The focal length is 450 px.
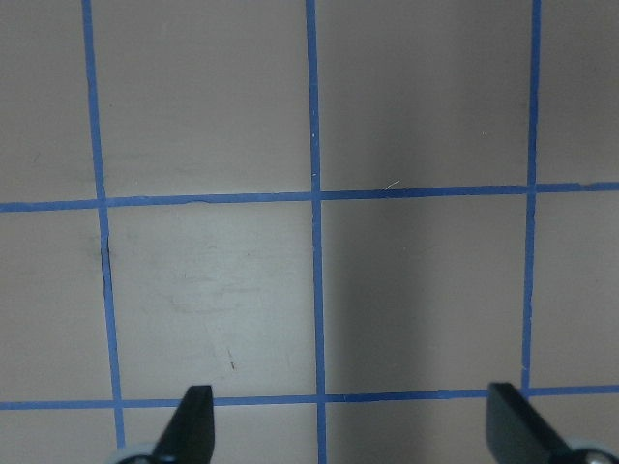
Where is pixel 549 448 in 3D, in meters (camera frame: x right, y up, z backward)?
(0.058, -0.053, -0.109)

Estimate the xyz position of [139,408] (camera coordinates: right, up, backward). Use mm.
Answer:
(-207, -211, -530)

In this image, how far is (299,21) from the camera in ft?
1.576

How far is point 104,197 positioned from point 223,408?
0.281 m

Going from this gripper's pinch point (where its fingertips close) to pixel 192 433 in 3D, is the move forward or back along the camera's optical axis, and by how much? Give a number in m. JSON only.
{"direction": "back", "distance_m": 0.037}

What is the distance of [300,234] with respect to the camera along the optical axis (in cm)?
50.7

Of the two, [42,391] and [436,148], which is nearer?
[436,148]

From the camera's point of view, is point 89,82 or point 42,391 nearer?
point 89,82

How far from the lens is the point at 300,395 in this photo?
0.529m

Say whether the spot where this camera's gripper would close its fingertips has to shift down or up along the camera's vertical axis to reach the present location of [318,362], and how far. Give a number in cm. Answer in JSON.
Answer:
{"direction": "down", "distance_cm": 9.5}

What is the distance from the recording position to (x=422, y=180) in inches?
19.68

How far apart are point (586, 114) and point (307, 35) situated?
0.319 m

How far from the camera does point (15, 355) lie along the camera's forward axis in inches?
20.57

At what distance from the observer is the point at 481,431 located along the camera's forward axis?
20.99 inches

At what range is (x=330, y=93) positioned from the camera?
489mm

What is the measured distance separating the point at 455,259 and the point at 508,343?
0.391 ft

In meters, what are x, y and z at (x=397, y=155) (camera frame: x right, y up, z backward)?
(0.094, 0.085, -0.497)

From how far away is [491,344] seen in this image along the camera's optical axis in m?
0.521

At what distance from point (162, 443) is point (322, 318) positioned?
41.2cm

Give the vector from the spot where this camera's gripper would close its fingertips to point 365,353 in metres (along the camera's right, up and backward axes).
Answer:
(0.048, -0.084, -0.362)

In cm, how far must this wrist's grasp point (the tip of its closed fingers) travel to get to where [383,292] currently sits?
36.1

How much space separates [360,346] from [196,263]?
21.2cm

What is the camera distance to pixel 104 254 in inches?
20.04

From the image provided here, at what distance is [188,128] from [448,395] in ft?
1.411

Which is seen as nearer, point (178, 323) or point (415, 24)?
point (415, 24)
